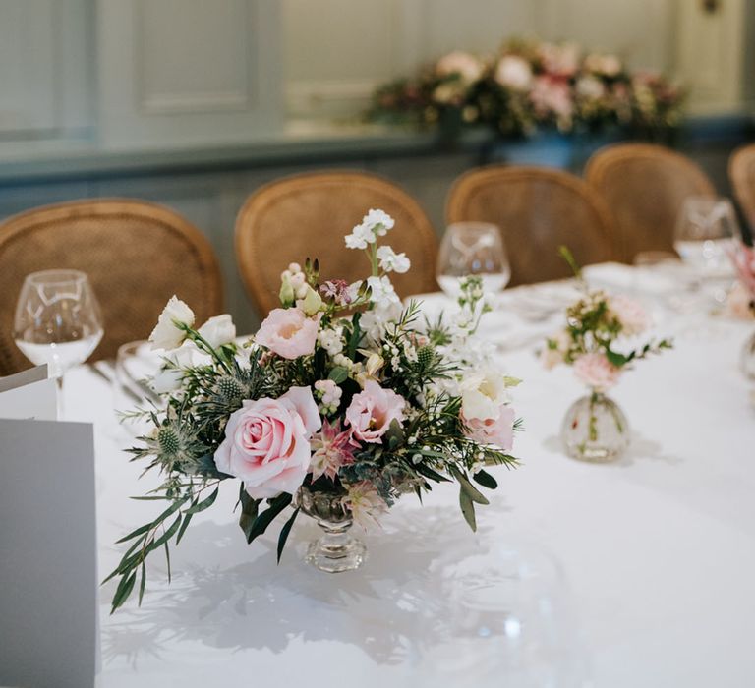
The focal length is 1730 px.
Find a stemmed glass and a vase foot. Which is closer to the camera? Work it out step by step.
Stemmed glass: pixel (57, 320), depth ≈ 206.0 cm
Vase foot: pixel (336, 555), depth ≈ 175.7 cm
Compare the depths: 175.7 < 206.0
Closer to the camera: vase foot
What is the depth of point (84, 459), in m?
1.494
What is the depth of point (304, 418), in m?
1.595
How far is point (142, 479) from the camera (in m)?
1.977
